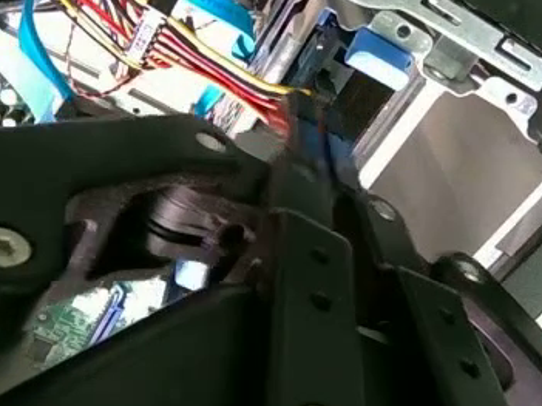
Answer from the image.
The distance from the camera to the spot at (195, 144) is 110 mm.
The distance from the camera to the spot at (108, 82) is 318 mm.
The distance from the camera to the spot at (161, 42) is 157 mm.
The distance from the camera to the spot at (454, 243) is 237 mm.
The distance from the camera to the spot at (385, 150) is 179 mm.
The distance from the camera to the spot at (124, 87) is 317 mm.
